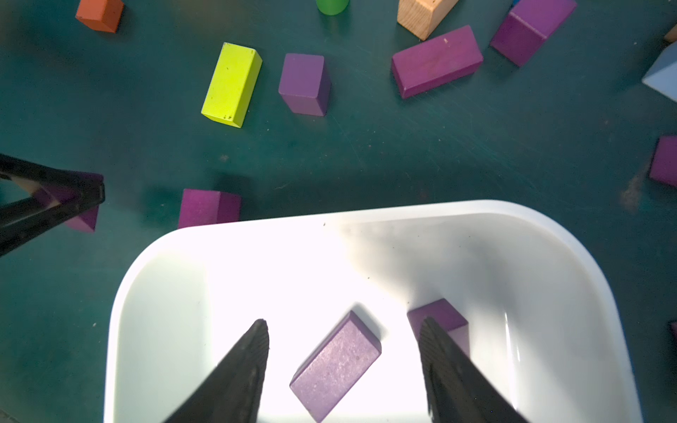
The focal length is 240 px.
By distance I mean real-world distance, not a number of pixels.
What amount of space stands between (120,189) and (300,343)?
0.667 feet

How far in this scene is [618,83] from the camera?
6.77 inches

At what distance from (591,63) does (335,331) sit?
0.858 ft

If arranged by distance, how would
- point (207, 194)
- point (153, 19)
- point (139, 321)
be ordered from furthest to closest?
point (153, 19), point (207, 194), point (139, 321)

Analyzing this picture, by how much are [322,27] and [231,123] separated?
0.111 m

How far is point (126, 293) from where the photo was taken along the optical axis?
133 millimetres

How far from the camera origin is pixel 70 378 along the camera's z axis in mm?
198

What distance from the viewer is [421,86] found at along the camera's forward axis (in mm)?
181

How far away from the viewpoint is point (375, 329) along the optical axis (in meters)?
0.172

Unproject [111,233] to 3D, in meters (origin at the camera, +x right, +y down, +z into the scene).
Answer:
(-0.200, 0.027, 0.209)

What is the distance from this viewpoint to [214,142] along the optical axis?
0.680ft

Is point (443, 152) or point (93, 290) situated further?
point (93, 290)

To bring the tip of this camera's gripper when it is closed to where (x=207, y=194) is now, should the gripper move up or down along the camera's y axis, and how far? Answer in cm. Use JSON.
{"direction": "up", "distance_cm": 5.5}

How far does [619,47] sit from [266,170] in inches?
11.07

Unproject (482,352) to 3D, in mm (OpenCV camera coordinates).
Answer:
(99, 97, 163)

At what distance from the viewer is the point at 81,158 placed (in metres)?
0.222

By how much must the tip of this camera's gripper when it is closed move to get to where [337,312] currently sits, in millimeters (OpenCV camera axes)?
(-1, 27, 81)

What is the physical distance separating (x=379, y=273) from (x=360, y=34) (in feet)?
0.603

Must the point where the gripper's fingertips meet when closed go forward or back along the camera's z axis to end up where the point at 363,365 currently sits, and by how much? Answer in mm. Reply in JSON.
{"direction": "forward", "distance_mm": 64}

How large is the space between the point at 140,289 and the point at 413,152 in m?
0.199

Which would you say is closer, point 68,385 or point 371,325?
point 371,325

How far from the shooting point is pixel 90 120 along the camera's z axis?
0.742 ft

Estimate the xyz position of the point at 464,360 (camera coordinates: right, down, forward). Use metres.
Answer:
(0.039, 0.047, 0.074)

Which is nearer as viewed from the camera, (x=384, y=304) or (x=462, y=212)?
(x=462, y=212)

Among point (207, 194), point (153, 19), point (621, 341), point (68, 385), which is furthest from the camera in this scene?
point (153, 19)

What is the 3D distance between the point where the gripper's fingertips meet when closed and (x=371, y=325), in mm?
88

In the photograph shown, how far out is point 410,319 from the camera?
0.163m
